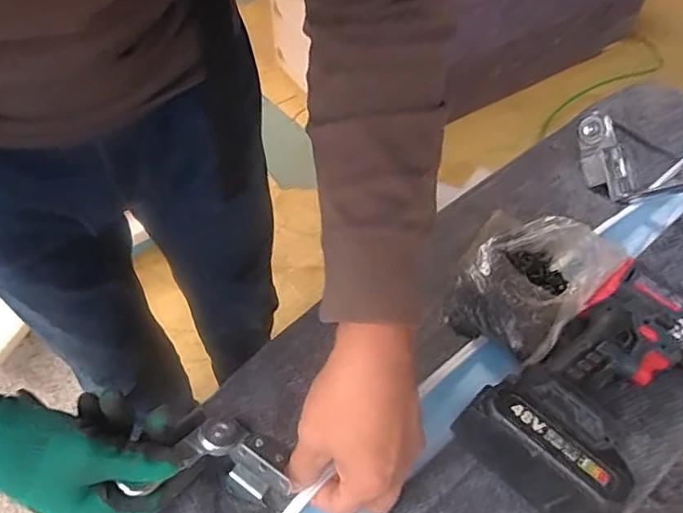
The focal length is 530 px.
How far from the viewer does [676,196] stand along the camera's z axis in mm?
619

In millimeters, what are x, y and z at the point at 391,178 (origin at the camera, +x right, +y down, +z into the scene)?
(30, -47, 343)

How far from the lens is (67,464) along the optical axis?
1.030ft

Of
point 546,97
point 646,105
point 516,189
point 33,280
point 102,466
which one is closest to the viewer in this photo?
point 102,466

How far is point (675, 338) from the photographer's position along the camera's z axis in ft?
1.486

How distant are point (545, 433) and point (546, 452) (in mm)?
13

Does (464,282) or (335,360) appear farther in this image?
(464,282)

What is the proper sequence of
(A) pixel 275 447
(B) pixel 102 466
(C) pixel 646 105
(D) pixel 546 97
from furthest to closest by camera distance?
(D) pixel 546 97 > (C) pixel 646 105 > (A) pixel 275 447 > (B) pixel 102 466

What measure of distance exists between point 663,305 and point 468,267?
159 millimetres

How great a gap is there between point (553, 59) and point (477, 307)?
167.9 centimetres

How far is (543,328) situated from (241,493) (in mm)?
290

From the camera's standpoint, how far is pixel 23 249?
502mm

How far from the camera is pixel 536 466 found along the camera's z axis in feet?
1.187

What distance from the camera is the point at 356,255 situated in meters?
0.341

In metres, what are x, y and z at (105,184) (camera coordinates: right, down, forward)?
(-0.222, -0.065, 0.489)

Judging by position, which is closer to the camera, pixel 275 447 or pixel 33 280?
pixel 275 447

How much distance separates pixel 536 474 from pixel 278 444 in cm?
19.8

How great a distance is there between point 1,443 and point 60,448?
0.034 m

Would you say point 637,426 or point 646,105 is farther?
point 646,105

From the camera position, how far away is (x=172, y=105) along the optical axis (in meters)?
0.484

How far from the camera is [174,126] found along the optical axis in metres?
0.495

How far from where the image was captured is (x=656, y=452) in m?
0.435

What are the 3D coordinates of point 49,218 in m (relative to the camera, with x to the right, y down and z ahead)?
(-0.278, -0.034, 0.487)
